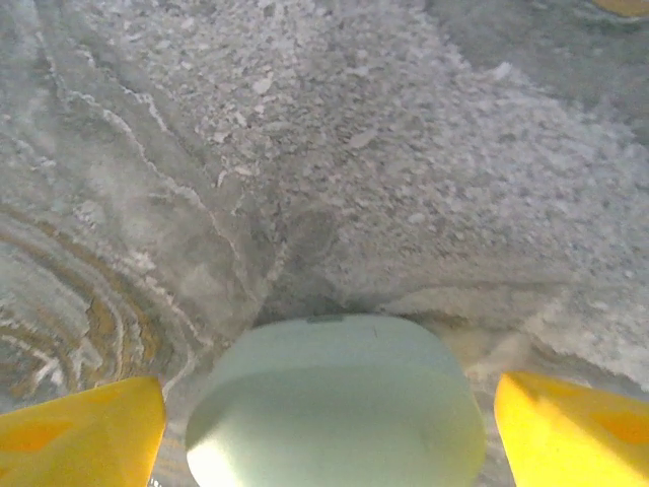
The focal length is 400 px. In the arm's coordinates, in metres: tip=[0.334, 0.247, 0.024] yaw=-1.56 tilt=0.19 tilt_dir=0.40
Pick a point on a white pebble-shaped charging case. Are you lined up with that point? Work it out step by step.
White pebble-shaped charging case: at (335, 401)
Where the gripper would land: (330, 394)
Offset right in the picture ≈ 0.002 m
Offset up in the picture ≈ 0.013 m
Picture right, in the arm's axes = (cos(yaw), sin(yaw)) = (cos(-1.56), sin(-1.56)) = (0.011, -1.000)
Picture up, in the arm's axes = (-sin(yaw), cos(yaw)) = (1.000, 0.011)
Move = offset right × picture right + offset up × picture up = 0.002 × (0.011, -1.000) + 0.013 × (1.000, 0.011) = (0.013, -0.002) m
Goal = tip + move = (0.334, 0.247) + (0.013, -0.002) = (0.347, 0.245) m
Distance to move = √(0.013² + (-0.002)²) = 0.013 m
Lined up (within 0.02 m)? 0.013 < 0.02, so yes
